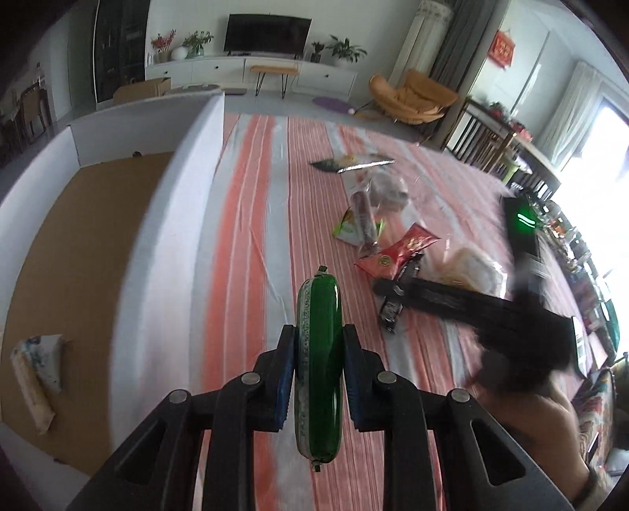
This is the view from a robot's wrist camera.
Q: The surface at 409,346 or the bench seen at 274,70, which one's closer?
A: surface at 409,346
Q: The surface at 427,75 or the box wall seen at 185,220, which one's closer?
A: box wall seen at 185,220
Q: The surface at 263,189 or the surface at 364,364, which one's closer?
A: surface at 364,364
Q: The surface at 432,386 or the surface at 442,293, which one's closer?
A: surface at 442,293
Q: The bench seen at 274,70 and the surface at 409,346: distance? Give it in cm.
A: 256.3
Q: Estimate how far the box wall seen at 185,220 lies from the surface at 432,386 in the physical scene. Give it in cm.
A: 28.0
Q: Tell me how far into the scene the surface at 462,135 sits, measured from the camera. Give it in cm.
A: 179.7
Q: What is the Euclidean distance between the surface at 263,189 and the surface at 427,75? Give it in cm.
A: 275.7
